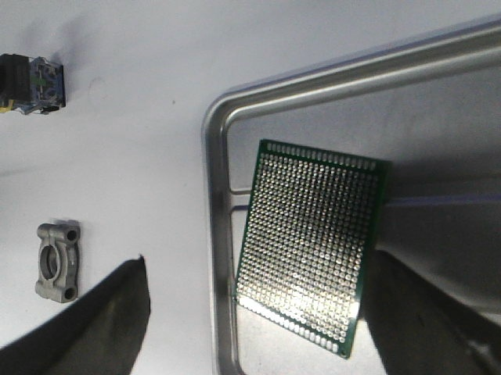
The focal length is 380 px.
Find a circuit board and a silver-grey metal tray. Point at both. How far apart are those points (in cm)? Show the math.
Circuit board: at (317, 198), depth ≈ 16.1 cm
Silver-grey metal tray: at (416, 105), depth ≈ 14.2 cm
Difference across the image ≈ 4.8 cm
Depth difference = 16.1 − 14.2 = 1.9 cm
Distance = √(difference across the image² + depth difference²) = √(4.8² + 1.9²) = 5.2 cm
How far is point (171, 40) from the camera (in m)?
0.222
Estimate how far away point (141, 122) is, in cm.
23.8
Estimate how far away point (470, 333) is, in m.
0.071
